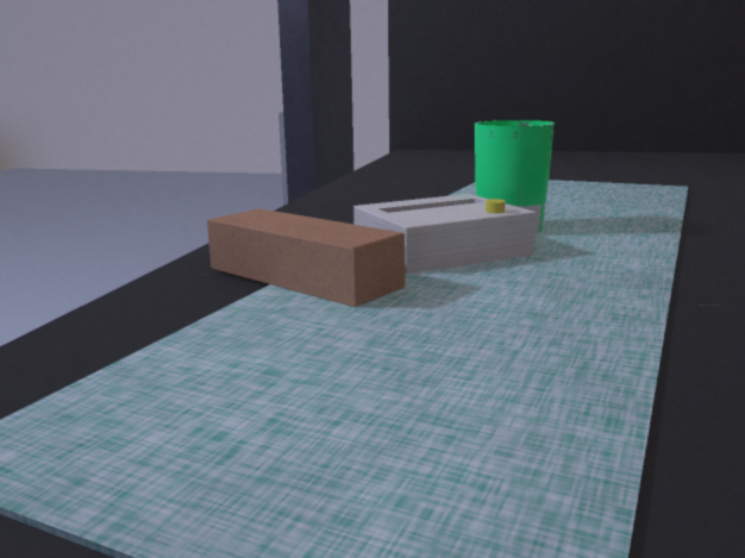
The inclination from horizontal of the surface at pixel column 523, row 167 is 88 degrees.
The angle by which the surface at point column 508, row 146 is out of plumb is 2 degrees.
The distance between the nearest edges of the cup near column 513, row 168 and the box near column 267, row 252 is 15 centimetres.
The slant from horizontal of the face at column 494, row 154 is 88 degrees.
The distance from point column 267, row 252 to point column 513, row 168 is 20 centimetres.
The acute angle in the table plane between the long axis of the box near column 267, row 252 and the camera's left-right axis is 40 degrees.
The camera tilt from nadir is 73 degrees.
